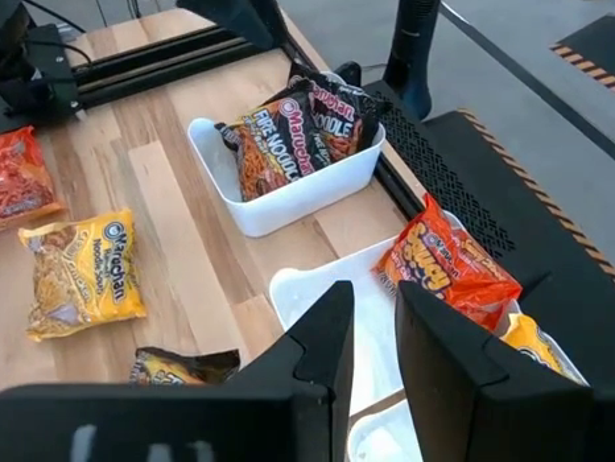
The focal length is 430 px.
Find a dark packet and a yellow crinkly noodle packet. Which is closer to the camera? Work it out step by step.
Dark packet: pixel (164, 367), depth ~ 39.0 cm
Yellow crinkly noodle packet: pixel (85, 275), depth ~ 43.5 cm
Comparison: 39.0 < 43.5
Closer: dark packet
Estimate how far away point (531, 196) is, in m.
1.526
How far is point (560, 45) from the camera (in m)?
2.114
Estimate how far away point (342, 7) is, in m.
2.280
